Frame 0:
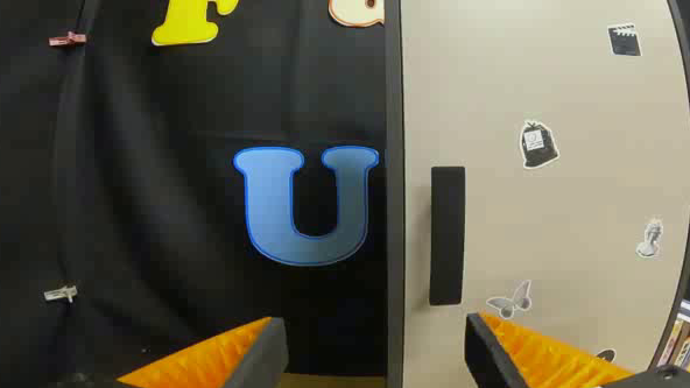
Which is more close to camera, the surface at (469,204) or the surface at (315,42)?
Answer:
surface at (469,204)
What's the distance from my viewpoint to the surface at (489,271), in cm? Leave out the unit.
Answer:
35.1
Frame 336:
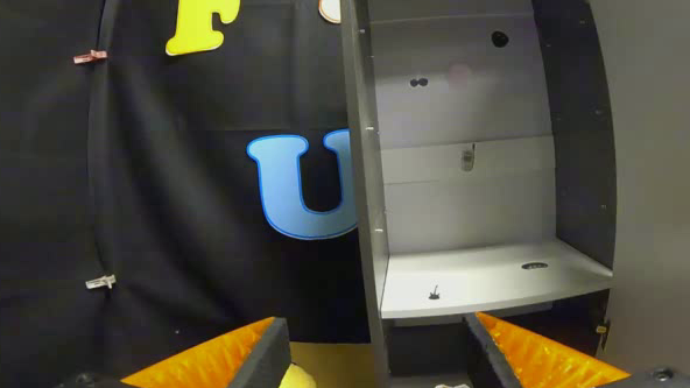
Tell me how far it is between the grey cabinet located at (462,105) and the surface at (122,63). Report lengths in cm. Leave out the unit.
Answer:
93.7
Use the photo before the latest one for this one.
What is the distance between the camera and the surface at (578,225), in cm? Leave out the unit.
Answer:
33.9
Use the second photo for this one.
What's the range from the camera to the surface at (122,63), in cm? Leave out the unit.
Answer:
88.8
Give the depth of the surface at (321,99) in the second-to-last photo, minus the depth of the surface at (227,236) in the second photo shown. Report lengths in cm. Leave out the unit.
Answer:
-15.1
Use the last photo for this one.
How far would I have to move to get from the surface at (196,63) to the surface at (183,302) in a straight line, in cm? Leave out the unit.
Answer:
77.4
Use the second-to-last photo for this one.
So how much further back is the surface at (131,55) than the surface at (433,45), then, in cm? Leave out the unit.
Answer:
43.9
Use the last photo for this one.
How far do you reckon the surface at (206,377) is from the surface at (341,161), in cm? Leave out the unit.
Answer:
81.7
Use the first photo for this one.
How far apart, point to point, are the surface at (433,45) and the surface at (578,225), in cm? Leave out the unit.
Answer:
26.3
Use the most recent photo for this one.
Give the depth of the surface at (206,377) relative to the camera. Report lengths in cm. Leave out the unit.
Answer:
10.6
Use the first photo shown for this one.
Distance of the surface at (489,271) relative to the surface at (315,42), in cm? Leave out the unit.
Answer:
70.4
